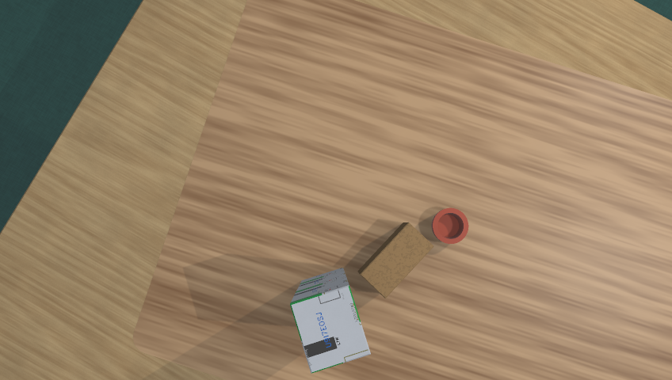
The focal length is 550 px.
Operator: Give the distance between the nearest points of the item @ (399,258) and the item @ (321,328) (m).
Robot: ~0.012 metres
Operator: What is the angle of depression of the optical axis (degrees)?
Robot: ~86°
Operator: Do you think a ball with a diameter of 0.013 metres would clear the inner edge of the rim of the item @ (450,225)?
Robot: yes
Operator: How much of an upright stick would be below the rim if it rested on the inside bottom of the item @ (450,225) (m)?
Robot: ~0.013 metres
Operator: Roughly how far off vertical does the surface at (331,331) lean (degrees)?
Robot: ~90°
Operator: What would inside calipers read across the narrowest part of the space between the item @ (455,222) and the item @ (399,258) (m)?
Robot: ~0.010 metres
